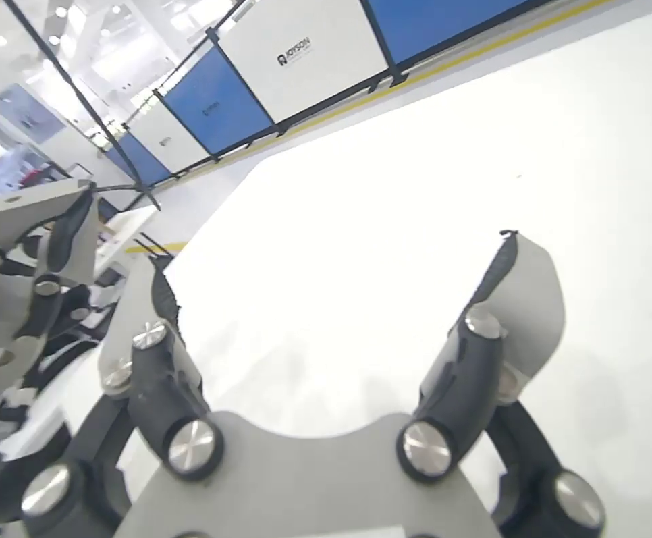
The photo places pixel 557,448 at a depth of 14.5 cm.
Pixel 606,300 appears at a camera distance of 16.9 cm.
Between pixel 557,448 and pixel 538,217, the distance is 14.8 cm.
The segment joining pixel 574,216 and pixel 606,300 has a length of 6.6 cm.
